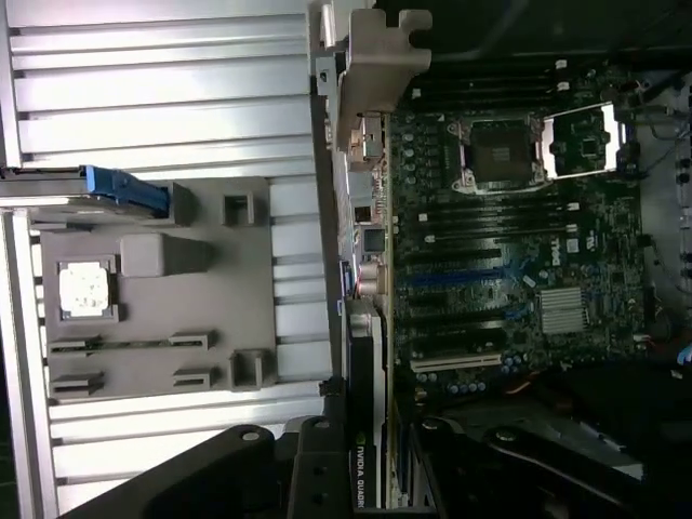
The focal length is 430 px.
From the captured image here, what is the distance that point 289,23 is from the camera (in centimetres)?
41.7

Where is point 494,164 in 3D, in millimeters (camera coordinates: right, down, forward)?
(147, -98, 416)

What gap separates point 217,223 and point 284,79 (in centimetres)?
15.7

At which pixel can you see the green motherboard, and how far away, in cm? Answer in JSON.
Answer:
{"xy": [508, 249], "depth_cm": 42.0}

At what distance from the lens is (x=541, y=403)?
1.240ft

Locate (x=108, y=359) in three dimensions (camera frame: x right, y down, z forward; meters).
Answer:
(-0.232, 0.093, 0.415)

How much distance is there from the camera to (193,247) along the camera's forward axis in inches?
14.60

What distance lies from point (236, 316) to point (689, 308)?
1.524 feet

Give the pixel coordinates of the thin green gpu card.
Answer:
(368, 249)

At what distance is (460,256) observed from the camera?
417mm

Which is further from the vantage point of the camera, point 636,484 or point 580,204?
point 580,204

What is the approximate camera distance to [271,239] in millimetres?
424

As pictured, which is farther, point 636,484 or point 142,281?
point 142,281

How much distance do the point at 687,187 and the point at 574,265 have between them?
155mm

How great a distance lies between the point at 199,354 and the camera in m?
0.420

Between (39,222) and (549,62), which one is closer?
(39,222)

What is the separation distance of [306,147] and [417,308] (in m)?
0.193

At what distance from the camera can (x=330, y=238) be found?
414mm

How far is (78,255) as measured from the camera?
0.410 m
